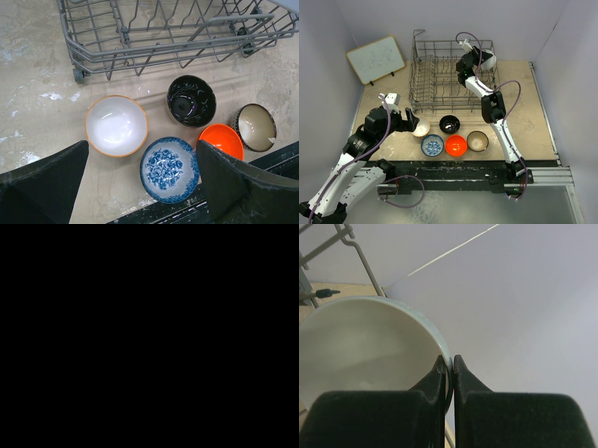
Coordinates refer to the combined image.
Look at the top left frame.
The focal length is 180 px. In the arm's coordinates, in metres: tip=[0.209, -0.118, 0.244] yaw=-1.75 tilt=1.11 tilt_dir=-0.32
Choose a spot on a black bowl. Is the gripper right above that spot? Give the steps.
Black bowl: at (191, 101)
Spot straight below the gripper: (116, 153)
Error right in the image ~ 0.169 m
Error up in the image ~ 0.122 m
Image right, in the arm's axes = (cos(yaw), sin(yaw)) = (cos(-1.75), sin(-1.75)) = (-0.178, -0.984)
Image up, in the arm's axes = (-sin(yaw), cos(yaw)) = (0.984, -0.178)
Move = error right * image right + error up * image up = 0.169 * (-0.178, -0.984) + 0.122 * (0.984, -0.178) = (0.090, -0.188) m
Goal = tip + move = (0.209, -0.118) + (0.090, -0.188) = (0.299, -0.306) m
Distance to move = sqrt(0.090**2 + (-0.188)**2) = 0.208 m
Lined up (within 0.02 m)? 0.208 >= 0.02, so no
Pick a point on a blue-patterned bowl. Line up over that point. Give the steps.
Blue-patterned bowl: at (169, 169)
Spot straight below the gripper: (116, 153)
Error right in the image ~ 0.116 m
Error up in the image ~ -0.029 m
Image right, in the arm's axes = (cos(yaw), sin(yaw)) = (cos(-1.75), sin(-1.75)) = (-0.178, -0.984)
Image up, in the arm's axes = (-sin(yaw), cos(yaw)) = (0.984, -0.178)
Move = error right * image right + error up * image up = 0.116 * (-0.178, -0.984) + (-0.029) * (0.984, -0.178) = (-0.049, -0.109) m
Goal = tip + move = (0.209, -0.118) + (-0.049, -0.109) = (0.160, -0.227) m
Distance to move = sqrt((-0.049)**2 + (-0.109)**2) = 0.120 m
Already lined up (within 0.02 m)? 0.120 >= 0.02, so no
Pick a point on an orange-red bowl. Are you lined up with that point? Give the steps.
Orange-red bowl: at (221, 140)
Spot straight below the gripper: (116, 153)
Error right in the image ~ 0.232 m
Error up in the image ~ 0.034 m
Image right, in the arm's axes = (cos(yaw), sin(yaw)) = (cos(-1.75), sin(-1.75)) = (-0.178, -0.984)
Image up, in the arm's axes = (-sin(yaw), cos(yaw)) = (0.984, -0.178)
Move = error right * image right + error up * image up = 0.232 * (-0.178, -0.984) + 0.034 * (0.984, -0.178) = (-0.008, -0.234) m
Goal = tip + move = (0.209, -0.118) + (-0.008, -0.234) = (0.201, -0.352) m
Distance to move = sqrt((-0.008)**2 + (-0.234)**2) = 0.234 m
Lined up (within 0.02 m)? 0.234 >= 0.02, so no
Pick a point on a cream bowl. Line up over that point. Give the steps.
Cream bowl: at (116, 125)
Spot straight below the gripper: (116, 153)
Error right in the image ~ 0.000 m
Error up in the image ~ 0.056 m
Image right, in the arm's axes = (cos(yaw), sin(yaw)) = (cos(-1.75), sin(-1.75)) = (-0.178, -0.984)
Image up, in the arm's axes = (-sin(yaw), cos(yaw)) = (0.984, -0.178)
Move = error right * image right + error up * image up = 0.000 * (-0.178, -0.984) + 0.056 * (0.984, -0.178) = (0.055, -0.010) m
Goal = tip + move = (0.209, -0.118) + (0.055, -0.010) = (0.264, -0.128) m
Distance to move = sqrt(0.055**2 + (-0.010)**2) = 0.056 m
Already lined up (within 0.02 m)? 0.056 >= 0.02, so no
